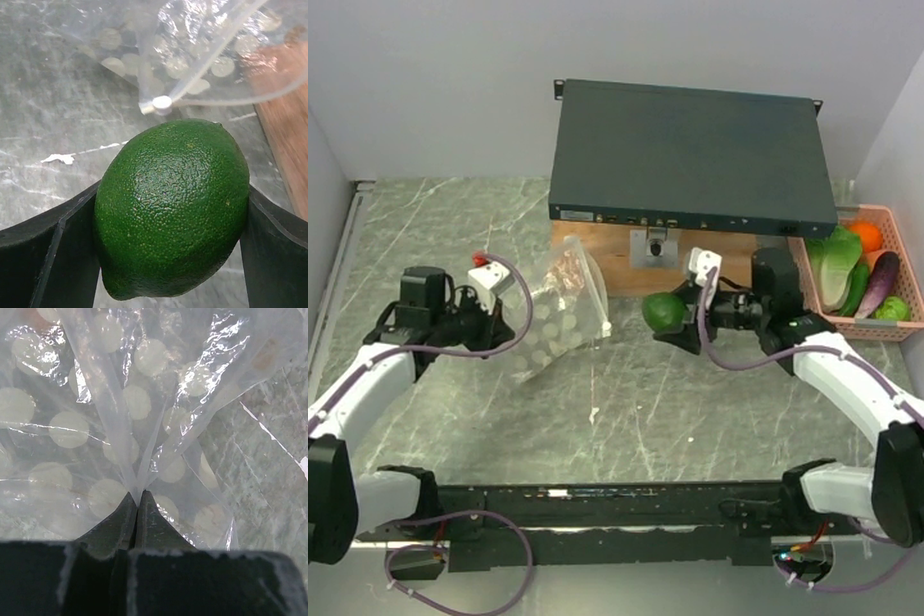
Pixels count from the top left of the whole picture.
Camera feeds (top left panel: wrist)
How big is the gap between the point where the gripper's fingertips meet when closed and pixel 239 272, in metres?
0.184

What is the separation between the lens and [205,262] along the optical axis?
0.329ft

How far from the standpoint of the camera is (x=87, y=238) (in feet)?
0.364

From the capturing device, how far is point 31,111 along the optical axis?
36.3 cm

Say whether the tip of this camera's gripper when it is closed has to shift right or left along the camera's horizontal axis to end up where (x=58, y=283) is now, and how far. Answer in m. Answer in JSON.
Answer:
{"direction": "left", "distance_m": 0.039}

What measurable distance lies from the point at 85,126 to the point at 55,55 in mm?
122

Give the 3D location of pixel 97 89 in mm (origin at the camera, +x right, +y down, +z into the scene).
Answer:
(-73, -83, 372)

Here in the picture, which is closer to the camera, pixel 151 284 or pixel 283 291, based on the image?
pixel 283 291

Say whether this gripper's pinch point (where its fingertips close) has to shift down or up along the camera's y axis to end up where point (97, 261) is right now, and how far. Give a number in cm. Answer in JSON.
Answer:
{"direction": "down", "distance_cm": 2.8}

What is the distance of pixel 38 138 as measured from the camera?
1.143 feet

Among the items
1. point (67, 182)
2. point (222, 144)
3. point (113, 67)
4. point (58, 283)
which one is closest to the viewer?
point (58, 283)

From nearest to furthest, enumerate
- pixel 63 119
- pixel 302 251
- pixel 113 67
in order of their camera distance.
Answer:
pixel 302 251, pixel 63 119, pixel 113 67

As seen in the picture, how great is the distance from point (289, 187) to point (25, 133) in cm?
31.8

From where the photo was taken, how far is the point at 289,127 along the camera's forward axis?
32.6cm

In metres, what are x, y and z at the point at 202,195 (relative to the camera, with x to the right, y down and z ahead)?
(0.018, 0.015, 0.099)

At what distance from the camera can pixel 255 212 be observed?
10.0cm

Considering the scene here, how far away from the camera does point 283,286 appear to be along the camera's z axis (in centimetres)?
7.1

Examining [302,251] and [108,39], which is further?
[108,39]

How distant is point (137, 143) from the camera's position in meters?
0.118

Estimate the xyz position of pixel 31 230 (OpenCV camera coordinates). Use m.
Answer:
(-0.036, 0.022, 0.086)

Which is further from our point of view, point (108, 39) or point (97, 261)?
point (108, 39)

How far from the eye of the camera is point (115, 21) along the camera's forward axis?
42.0cm

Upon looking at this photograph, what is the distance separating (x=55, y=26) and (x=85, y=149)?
0.205 metres

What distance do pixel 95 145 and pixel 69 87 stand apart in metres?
0.092

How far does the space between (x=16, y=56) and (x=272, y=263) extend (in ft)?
1.382

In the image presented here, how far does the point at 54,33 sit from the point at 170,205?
398 millimetres

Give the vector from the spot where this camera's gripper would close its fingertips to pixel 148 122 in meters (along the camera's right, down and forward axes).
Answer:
(-0.017, -0.058, 0.202)
